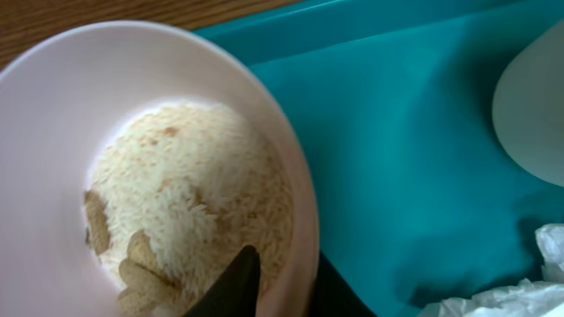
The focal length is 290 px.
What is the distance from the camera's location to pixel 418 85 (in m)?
0.11

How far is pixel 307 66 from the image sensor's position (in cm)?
11.9

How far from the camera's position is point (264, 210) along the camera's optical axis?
0.11m

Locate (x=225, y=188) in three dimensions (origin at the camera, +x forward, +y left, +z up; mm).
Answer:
(112, 23, -12)

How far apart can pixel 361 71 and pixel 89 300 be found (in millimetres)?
139

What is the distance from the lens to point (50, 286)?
0.333 ft

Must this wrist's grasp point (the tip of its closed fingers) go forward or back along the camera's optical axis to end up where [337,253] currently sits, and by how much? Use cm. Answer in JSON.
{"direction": "forward", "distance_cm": 2.0}

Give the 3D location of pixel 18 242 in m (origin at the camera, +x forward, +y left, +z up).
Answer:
(0.098, 0.092, -0.029)

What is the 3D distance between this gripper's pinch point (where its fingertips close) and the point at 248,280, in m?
0.02

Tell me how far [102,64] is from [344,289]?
10.3 centimetres

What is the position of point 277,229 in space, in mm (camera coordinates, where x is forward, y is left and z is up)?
(107, 2, -26)

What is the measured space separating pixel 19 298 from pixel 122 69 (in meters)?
0.08

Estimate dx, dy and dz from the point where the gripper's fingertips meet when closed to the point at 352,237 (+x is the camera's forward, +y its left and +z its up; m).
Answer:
(0.019, -0.028, 0.002)

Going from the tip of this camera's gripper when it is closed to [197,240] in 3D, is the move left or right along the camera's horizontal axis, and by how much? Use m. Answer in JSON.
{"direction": "left", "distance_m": 0.032}

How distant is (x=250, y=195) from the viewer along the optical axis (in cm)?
11.0

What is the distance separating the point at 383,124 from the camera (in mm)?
114

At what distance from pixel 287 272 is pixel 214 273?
3.0cm

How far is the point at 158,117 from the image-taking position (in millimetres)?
115

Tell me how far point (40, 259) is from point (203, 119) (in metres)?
0.08

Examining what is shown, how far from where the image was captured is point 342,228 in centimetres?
11.5

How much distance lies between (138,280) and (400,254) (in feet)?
0.34

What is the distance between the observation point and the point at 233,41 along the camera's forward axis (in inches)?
4.53
